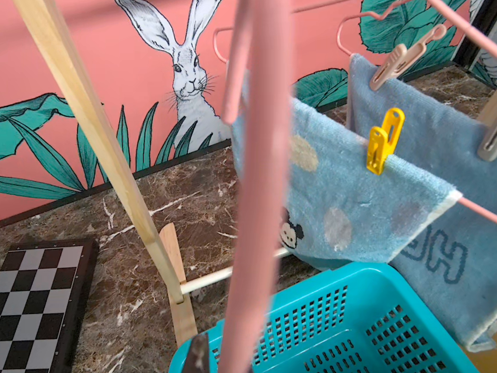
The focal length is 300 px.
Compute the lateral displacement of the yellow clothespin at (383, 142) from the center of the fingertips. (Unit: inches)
4.9 right
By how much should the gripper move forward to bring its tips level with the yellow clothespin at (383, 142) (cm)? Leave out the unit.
14.0
